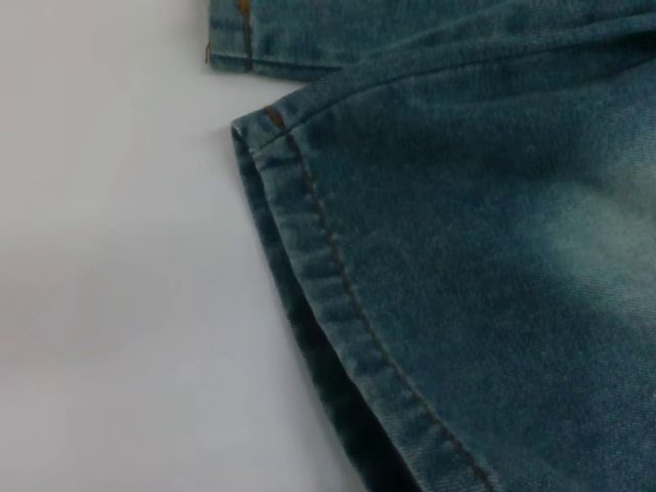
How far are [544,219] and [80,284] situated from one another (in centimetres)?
17.5

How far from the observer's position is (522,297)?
8.83 inches

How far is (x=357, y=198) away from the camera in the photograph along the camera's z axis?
0.774 ft

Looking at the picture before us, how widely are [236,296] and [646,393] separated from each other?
0.15 m

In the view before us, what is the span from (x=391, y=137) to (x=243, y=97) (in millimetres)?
63

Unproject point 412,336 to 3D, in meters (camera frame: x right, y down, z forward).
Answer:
(0.033, 0.032, 0.226)

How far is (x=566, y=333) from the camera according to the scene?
22.1 cm

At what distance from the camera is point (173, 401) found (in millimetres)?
228

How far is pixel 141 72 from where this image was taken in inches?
10.08

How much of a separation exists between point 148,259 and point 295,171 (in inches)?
2.59

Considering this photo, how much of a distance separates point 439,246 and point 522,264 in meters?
0.03

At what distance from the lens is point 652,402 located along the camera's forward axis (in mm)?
217

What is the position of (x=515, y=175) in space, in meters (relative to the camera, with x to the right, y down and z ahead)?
(0.071, -0.027, 0.230)

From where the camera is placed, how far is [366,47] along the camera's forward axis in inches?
9.78

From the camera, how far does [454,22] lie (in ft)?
0.79

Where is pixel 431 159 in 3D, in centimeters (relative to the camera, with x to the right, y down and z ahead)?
(4.1, -3.3, 23.3)

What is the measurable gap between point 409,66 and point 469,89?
0.02m

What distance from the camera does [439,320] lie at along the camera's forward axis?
0.23 m
